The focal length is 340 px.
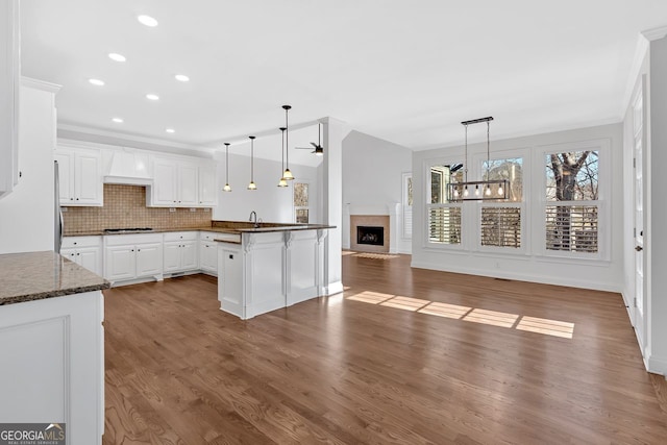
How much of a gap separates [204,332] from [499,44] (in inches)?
154

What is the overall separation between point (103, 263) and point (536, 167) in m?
7.49

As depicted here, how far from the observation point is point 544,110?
15.8 feet

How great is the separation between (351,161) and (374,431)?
9788mm

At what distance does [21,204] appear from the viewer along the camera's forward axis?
3057 millimetres

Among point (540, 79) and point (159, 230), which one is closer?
point (540, 79)

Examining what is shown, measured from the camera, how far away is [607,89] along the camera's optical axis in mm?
3988

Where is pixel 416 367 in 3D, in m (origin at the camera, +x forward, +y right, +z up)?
(2.78, 0.67, -1.18)

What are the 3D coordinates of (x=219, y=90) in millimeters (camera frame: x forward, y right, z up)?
(4055, -1357, 1574)

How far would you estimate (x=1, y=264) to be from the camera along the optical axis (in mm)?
2027

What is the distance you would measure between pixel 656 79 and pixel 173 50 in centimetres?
402

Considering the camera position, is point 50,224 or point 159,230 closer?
point 50,224

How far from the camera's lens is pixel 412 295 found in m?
5.14

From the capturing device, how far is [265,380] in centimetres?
255

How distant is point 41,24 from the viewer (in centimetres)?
266

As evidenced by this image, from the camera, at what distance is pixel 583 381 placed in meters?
2.53

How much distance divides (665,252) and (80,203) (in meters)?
7.26

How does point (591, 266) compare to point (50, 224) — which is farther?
point (591, 266)

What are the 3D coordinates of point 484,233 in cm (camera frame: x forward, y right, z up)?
(671, 296, -23)

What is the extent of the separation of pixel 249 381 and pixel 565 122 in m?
5.84

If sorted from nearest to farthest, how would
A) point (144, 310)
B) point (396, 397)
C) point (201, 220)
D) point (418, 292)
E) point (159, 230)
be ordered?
point (396, 397), point (144, 310), point (418, 292), point (159, 230), point (201, 220)

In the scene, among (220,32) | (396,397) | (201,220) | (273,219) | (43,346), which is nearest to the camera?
(43,346)

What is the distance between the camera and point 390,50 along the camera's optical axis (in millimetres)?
3051
